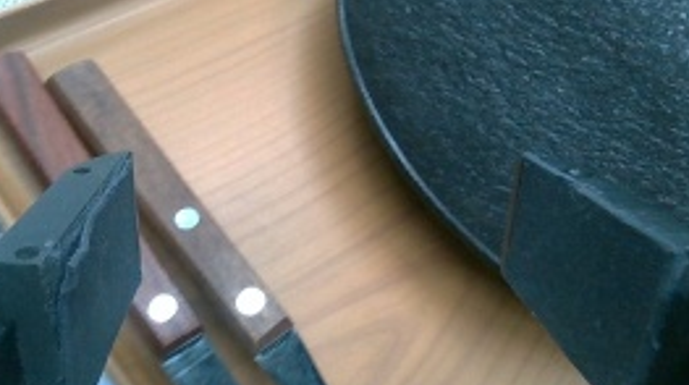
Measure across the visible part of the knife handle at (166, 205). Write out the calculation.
Actual size ≈ 1.3 cm
Edges: (148, 219), (188, 189)
Apparent size = √((188 - 148)² + (219 - 189)²) = 50 px
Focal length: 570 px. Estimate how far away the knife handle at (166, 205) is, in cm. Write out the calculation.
Distance = focal length · actual size / apparent size = 570 · 1.3 / 50 = 14.8 cm
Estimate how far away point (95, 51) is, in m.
0.182
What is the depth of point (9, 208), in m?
0.148
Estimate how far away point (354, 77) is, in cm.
17.3
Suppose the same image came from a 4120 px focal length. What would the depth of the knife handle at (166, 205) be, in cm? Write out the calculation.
Distance = focal length · actual size / apparent size = 4120 · 1.3 / 50 = 107.1 cm
